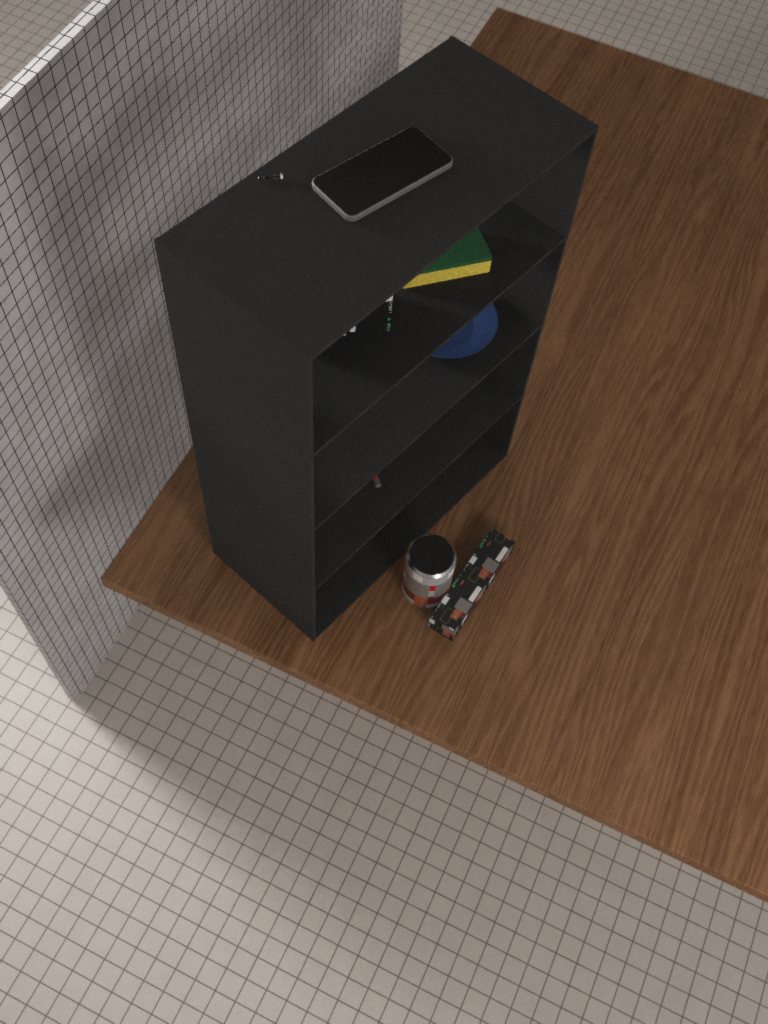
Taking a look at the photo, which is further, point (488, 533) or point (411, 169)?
point (488, 533)

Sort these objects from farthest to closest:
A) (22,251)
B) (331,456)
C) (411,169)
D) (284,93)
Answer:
1. (284,93)
2. (22,251)
3. (331,456)
4. (411,169)

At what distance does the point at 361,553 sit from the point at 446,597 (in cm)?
16.0

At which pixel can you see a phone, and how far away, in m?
(381,173), 1.120 m

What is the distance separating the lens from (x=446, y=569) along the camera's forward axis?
5.052ft

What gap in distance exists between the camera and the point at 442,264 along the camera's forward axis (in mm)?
1261

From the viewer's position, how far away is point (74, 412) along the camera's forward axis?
1827 millimetres

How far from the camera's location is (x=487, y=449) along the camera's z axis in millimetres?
1775

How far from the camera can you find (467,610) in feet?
5.206

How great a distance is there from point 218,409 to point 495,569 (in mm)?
567

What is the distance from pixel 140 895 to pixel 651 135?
1898 millimetres

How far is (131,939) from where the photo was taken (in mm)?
2133

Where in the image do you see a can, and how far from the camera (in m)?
[428, 570], 1.537 m

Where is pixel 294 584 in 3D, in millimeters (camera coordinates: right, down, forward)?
(-125, 101, 1474)

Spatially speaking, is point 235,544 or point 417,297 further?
point 235,544

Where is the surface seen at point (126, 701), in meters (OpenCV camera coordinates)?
(-0.581, 0.428, 2.381)

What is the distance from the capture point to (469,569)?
5.320ft

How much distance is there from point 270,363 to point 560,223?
0.474m

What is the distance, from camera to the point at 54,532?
1940mm
